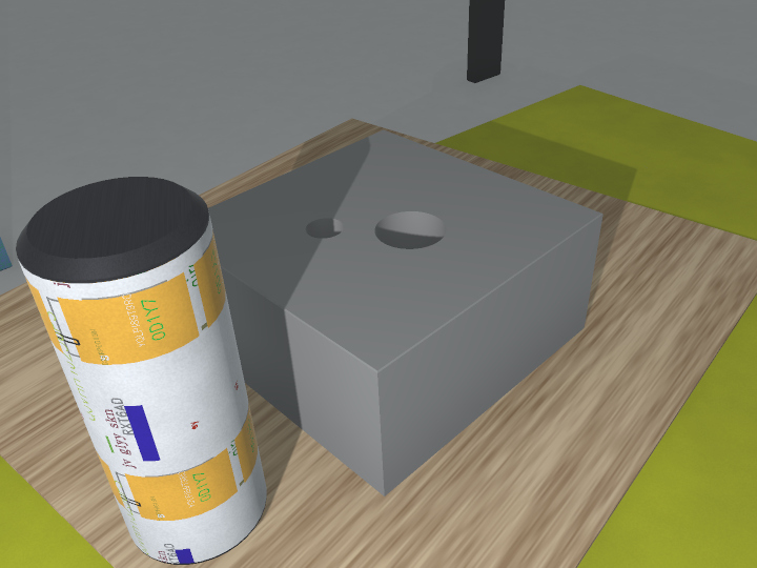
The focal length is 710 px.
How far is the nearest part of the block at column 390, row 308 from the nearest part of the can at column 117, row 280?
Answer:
approximately 2.8 centimeters
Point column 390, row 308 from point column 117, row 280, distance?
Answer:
approximately 11.3 centimeters
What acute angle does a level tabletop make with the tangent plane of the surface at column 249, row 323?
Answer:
approximately 90 degrees
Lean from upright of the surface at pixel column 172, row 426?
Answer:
approximately 0 degrees
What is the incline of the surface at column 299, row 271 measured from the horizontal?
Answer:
approximately 0 degrees
